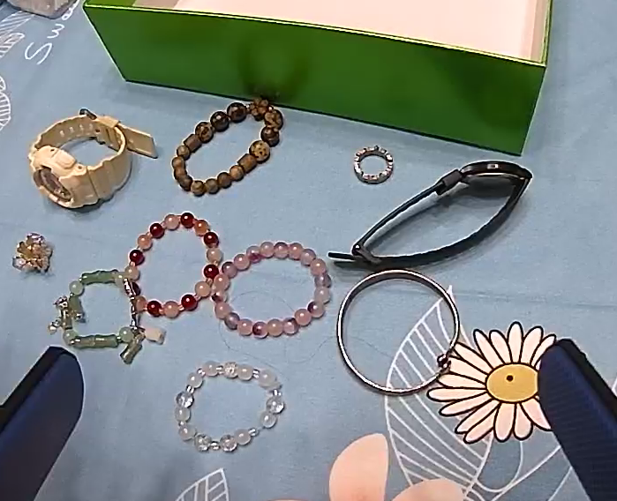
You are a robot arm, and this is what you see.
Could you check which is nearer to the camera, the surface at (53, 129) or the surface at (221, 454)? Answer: That's the surface at (221, 454).
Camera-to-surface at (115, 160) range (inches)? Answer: It's roughly 12.0 in from the lens.
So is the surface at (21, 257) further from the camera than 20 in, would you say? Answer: no
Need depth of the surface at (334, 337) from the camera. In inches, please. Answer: The surface at (334, 337) sits about 10.5 in away.
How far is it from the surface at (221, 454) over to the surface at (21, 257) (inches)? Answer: Looks like 6.7 in.
